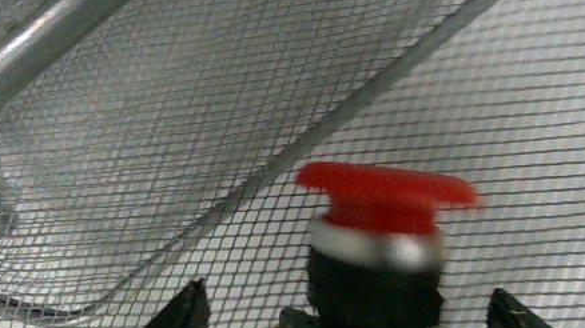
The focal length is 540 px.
I need to move sideways to line up with the button at (373, 287), and the move is 0.7 cm to the right.
